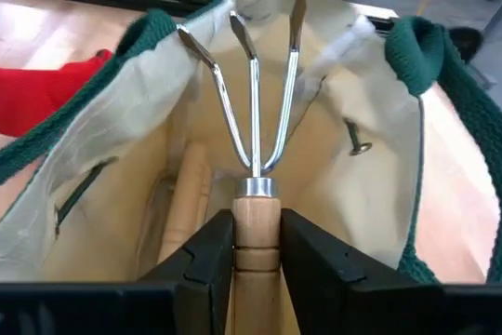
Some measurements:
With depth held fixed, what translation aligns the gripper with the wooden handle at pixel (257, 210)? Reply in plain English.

0.000 metres to the right and 0.009 metres up in the gripper's own frame.

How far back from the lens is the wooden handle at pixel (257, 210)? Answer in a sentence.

That's 0.097 metres.

